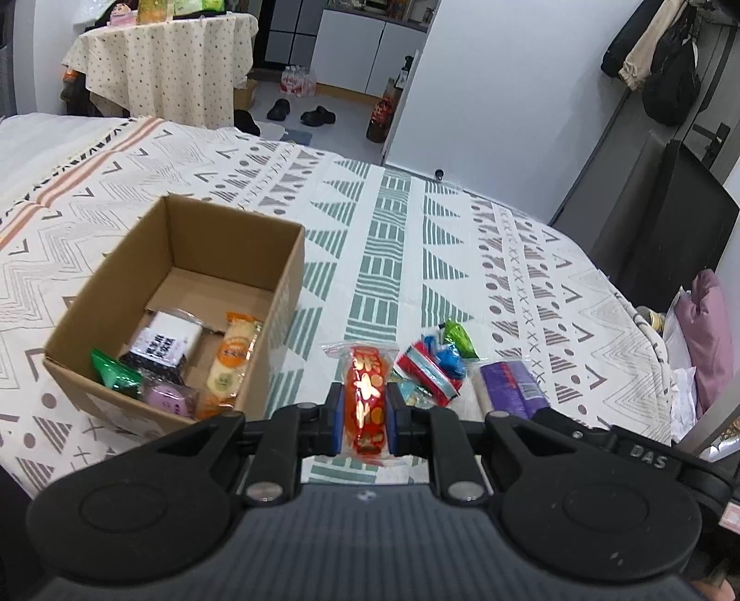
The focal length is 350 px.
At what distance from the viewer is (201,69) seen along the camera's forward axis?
64.4cm

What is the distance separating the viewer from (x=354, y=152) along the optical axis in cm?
168.6

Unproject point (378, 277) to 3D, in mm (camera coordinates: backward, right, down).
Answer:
(-431, 17, -38)

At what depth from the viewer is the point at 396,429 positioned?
0.323 feet

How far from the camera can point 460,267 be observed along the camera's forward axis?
0.488m

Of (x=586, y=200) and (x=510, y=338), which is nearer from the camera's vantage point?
(x=510, y=338)

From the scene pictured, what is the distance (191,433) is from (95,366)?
8.56 inches

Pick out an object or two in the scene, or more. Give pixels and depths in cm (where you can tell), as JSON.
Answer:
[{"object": "green pack", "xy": [458, 339], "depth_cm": 35.7}, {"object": "red snack packet", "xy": [365, 392], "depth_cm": 13.3}, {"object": "dotted cloth", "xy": [163, 60], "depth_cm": 57.4}, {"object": "brown cardboard box", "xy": [278, 277]}, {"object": "bedspread", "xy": [393, 241], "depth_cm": 49.1}, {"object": "pink pillow", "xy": [707, 332]}]

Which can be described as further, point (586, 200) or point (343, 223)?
point (586, 200)

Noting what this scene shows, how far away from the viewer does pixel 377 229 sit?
503 millimetres

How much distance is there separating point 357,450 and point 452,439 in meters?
0.052

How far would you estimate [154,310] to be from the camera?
0.296 meters

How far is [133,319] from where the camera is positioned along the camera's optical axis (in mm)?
277

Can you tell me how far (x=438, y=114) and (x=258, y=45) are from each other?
2.383 m

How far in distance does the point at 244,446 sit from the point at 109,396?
14.1cm

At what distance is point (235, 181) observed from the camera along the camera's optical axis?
0.518 metres

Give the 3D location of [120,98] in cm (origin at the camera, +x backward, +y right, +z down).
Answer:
(-62.6, -66.5, -57.2)

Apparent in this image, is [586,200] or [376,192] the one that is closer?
[376,192]
